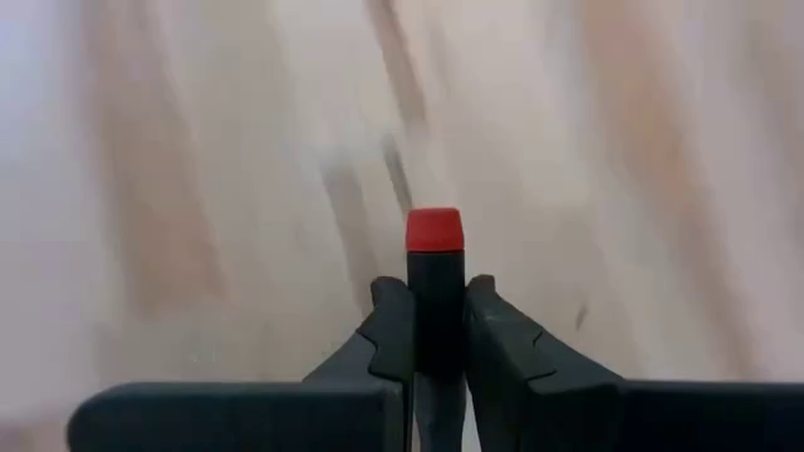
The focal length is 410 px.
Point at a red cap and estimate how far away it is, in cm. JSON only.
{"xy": [434, 224], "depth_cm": 9.8}
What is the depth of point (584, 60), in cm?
15.3
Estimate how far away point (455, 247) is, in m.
0.10
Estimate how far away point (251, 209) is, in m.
0.14
